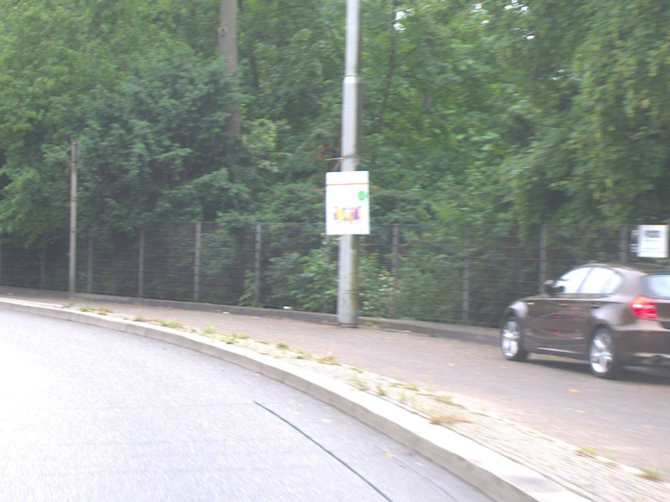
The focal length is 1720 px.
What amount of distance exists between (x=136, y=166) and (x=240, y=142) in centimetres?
283

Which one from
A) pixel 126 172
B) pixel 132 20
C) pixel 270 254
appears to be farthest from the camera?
pixel 132 20

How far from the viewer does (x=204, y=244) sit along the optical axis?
138 feet

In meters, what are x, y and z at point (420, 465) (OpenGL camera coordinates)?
(0.57, -1.42, -11.44)

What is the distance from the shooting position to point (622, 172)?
2684cm

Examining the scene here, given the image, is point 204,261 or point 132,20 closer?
point 204,261

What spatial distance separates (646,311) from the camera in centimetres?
2034

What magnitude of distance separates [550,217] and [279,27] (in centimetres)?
2699

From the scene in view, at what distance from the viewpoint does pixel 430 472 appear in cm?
1102

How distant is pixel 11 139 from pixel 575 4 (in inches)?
874

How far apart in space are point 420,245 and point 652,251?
315 inches

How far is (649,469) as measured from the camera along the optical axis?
38.4 ft

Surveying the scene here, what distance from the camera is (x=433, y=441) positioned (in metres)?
11.6

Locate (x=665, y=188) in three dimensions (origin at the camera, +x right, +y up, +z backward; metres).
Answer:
(5.15, 0.96, -26.81)

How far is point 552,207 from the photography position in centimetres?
3019

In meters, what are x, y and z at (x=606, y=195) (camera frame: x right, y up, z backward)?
(4.59, 0.93, -29.06)

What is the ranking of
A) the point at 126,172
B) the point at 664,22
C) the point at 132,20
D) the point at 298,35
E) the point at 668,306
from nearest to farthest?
the point at 668,306, the point at 664,22, the point at 126,172, the point at 132,20, the point at 298,35

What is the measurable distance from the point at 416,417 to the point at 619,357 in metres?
8.20

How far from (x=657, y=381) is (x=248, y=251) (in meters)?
20.1

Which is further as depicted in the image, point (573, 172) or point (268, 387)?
point (573, 172)

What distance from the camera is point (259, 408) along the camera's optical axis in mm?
14911

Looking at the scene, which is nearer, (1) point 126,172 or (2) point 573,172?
(2) point 573,172

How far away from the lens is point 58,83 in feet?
148
